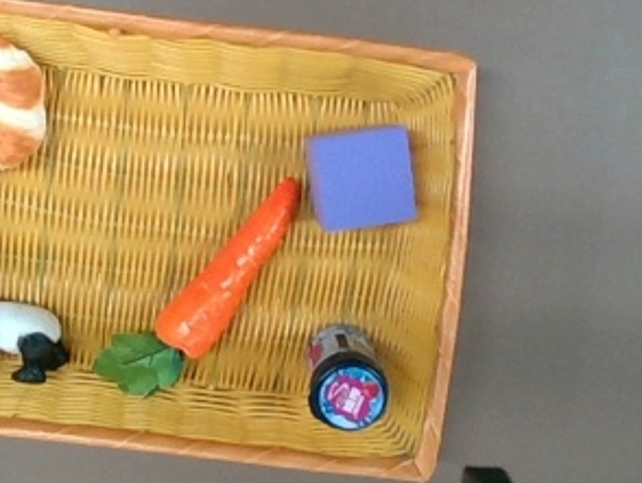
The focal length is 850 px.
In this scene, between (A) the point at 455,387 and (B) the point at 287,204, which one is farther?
(A) the point at 455,387

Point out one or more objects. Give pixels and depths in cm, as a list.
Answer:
- jar [350, 381]: 53.7 cm

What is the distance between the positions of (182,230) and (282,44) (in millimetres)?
155

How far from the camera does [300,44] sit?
0.527 metres

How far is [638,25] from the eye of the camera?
0.610 metres

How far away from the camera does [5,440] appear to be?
612 mm

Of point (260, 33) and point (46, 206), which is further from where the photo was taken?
point (46, 206)

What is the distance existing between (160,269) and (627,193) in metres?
0.342

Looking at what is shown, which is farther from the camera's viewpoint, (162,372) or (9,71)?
(162,372)

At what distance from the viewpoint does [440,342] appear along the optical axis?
22.05 inches

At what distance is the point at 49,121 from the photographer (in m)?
0.576

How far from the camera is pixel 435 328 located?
0.565 m

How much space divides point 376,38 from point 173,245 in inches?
8.09

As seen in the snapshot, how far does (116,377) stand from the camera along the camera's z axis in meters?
0.571

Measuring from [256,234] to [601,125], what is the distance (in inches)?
10.32

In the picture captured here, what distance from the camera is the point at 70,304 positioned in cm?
59.9

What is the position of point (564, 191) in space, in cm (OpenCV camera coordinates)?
(17.5, -3.7, 62.3)

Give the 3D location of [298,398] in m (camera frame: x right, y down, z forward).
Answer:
(-0.017, 0.112, 0.614)
